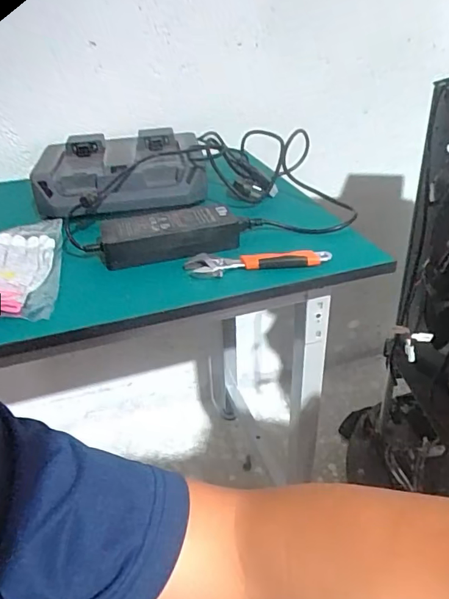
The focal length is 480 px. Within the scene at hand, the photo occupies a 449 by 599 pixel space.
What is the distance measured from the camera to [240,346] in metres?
1.45

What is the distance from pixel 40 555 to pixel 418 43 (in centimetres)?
131.8

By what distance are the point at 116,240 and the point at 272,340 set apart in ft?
2.85

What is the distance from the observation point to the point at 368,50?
1139 millimetres

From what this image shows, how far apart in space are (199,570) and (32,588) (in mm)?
91

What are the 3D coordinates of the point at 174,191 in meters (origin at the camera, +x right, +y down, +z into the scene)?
(-0.083, -0.178, 0.789)

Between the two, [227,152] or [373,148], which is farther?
[373,148]

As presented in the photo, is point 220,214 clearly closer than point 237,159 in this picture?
Yes

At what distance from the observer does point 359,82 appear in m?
1.17

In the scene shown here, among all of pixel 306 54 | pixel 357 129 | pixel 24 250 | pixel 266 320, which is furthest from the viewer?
pixel 266 320

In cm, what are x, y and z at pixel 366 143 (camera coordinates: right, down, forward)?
(37.1, -40.6, 125.1)

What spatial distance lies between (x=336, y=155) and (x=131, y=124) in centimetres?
53.8

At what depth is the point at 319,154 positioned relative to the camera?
1215 millimetres

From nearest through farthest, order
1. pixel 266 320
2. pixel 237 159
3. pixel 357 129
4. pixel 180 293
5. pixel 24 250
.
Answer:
pixel 180 293 → pixel 24 250 → pixel 237 159 → pixel 357 129 → pixel 266 320

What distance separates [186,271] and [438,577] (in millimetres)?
464

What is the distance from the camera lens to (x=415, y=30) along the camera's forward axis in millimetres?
1149

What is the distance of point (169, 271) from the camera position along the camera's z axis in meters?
0.63

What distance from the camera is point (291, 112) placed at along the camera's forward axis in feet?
3.48

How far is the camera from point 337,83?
114.5cm

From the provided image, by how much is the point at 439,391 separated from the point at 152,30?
2.853ft

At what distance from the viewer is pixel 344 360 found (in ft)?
4.97

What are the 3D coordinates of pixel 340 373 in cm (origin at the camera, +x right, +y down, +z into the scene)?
(36.6, 23.1, 151.0)

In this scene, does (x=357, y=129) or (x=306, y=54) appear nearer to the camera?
(x=306, y=54)
